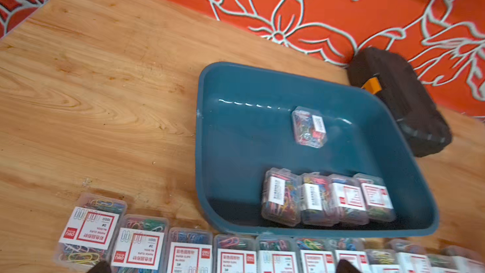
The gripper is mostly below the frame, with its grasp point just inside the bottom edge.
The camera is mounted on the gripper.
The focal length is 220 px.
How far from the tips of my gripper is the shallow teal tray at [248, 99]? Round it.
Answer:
Estimated at 13 in.
